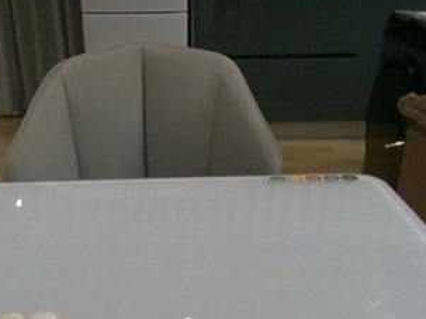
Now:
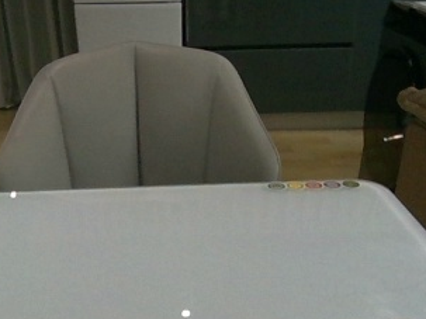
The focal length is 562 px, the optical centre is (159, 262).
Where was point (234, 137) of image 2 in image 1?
[237, 133]
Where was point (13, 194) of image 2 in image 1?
[24, 185]
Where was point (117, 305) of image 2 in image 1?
[125, 283]
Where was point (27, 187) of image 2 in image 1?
[37, 178]
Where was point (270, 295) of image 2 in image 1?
[272, 276]
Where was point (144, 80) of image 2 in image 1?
[151, 79]
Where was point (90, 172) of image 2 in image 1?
[98, 167]
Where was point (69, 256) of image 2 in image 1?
[79, 240]
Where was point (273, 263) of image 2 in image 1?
[275, 247]
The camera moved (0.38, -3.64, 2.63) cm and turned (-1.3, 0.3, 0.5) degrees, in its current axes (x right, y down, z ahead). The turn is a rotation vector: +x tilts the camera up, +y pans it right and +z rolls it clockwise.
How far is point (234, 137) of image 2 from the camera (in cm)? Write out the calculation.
Match in image 1: (237, 133)
Lens distortion: small
Corrected for the turn = (237, 133) rotated by (1.3, -0.3, -0.5) degrees = (233, 119)
Shift in y = 119 - 137 = -18 px
Pixels from centre = 119 - 262 = -143 px
Depth = (focal length * move down - pixels from centre * move ahead) / shift = (562 * (-3.64) - (-143) * 2.63) / (-18) = (-2045.68 - (-376.09)) / (-18) = -1669.59 / (-18) = 92.8 cm
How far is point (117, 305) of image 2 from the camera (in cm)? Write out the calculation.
Match in image 1: (125, 283)
Lens distortion: small
Corrected for the turn = (125, 283) rotated by (1.3, -0.3, -0.5) degrees = (122, 271)
Shift in y = 271 - 305 = -34 px
Pixels from centre = 271 - 262 = 9 px
Depth = (focal length * move down - pixels from centre * move ahead) / shift = (562 * (-3.64) - 9 * 2.63) / (-34) = (-2045.68 - 23.67) / (-34) = -2069.35 / (-34) = 60.9 cm
